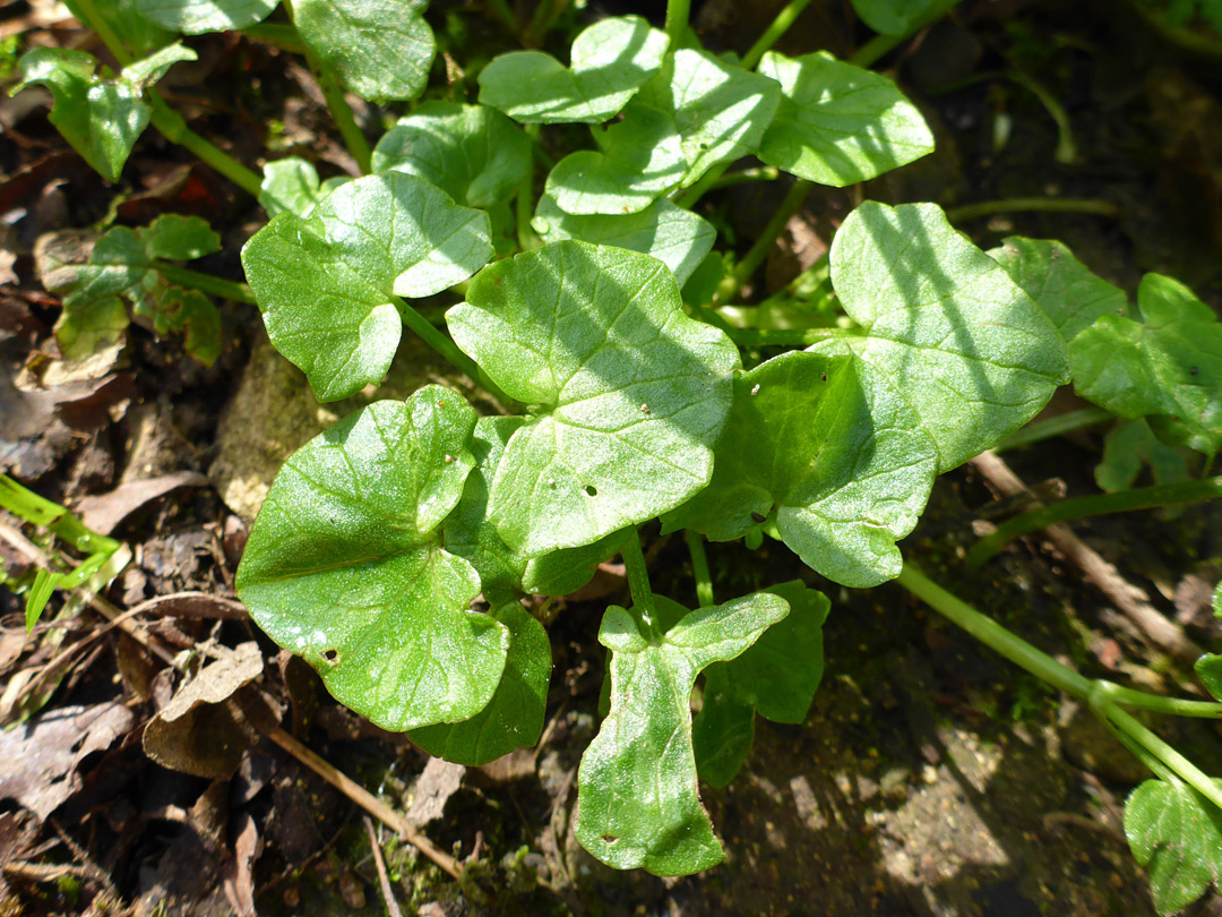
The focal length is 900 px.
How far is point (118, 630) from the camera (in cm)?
10.8
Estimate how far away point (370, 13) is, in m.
0.099
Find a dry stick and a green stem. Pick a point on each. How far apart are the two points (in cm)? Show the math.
Dry stick: at (1099, 570), depth ≈ 11.7 cm
Green stem: at (1033, 207), depth ≈ 14.0 cm
Offset in the image plane ≈ 5.3 cm
Depth offset = 14.0 - 11.7 = 2.3 cm
Distance = √(offset in the image plane² + depth offset²) = √(5.3² + 2.3²) = 5.8 cm
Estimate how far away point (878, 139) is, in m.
0.100
